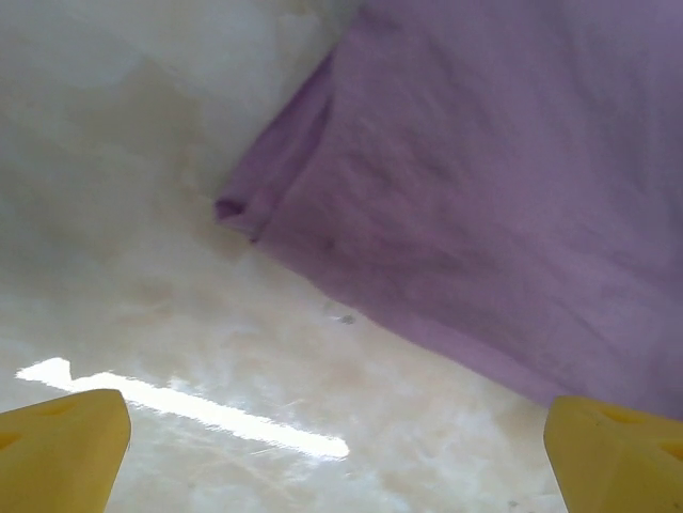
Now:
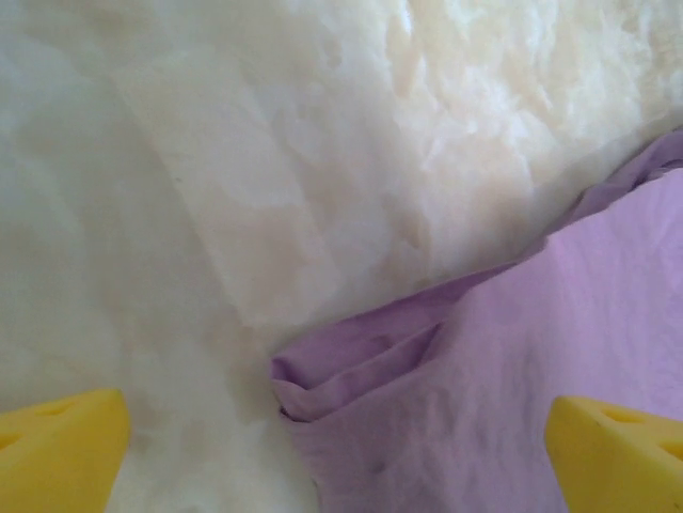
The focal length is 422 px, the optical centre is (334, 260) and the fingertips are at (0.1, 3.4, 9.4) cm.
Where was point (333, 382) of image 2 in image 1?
[258, 198]
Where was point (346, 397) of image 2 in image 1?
[274, 204]
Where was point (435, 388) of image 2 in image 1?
[343, 154]
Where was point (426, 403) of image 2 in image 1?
[341, 173]
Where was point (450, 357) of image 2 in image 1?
[339, 121]
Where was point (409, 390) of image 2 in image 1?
[318, 172]
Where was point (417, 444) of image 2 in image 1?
[354, 209]
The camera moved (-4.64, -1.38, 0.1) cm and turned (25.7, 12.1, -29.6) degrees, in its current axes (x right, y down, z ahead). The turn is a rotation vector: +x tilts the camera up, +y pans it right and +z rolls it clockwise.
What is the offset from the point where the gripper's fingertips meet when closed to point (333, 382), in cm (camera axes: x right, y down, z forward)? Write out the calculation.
In image 1: (258, 198)
Lens distortion: small
Without the rotation = (258, 198) rotated by (-25.7, -12.1, 29.6) degrees = (156, 328)
Shift in x = 156 - 333 = -177 px
Pixels from centre = 156 - 334 = -178 px
Depth = (focal length * move right - pixels from centre * move ahead) / shift = (422 * (-4.64) - (-178) * 0.1) / (-177) = (-1958.08 - (-17.8)) / (-177) = -1940.28 / (-177) = 11.0 cm
Right of the camera = (x - centre x) * depth / focal length = (333 - 334) * 11.0 / 422 = 0.0 cm
Down from the camera = (y - centre y) * depth / focal length = (382 - 260) * 11.0 / 422 = 3.2 cm
From the fingertips = (right, down, depth) - fingertips = (0.0, 3.2, 11.0) - (0.1, 3.4, 9.4) = (-0.1, -0.2, 1.6) cm
Between the fingers? no
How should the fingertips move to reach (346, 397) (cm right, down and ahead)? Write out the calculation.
In image 1: (274, 204)
Lens distortion: small
Without the rotation = (274, 204) rotated by (-25.7, -12.1, 29.6) degrees = (167, 342)
Shift in x = 167 - 346 = -179 px
Pixels from centre = 167 - 334 = -167 px
Depth = (focal length * move right - pixels from centre * move ahead) / shift = (422 * (-4.64) - (-167) * 0.1) / (-179) = (-1958.08 - (-16.7)) / (-179) = -1941.38 / (-179) = 10.8 cm
Right of the camera = (x - centre x) * depth / focal length = (346 - 334) * 10.8 / 422 = 0.3 cm
Down from the camera = (y - centre y) * depth / focal length = (397 - 260) * 10.8 / 422 = 3.5 cm
From the fingertips = (right, down, depth) - fingertips = (0.3, 3.5, 10.8) - (0.1, 3.4, 9.4) = (0.2, 0.1, 1.4) cm
Between the fingers? maybe
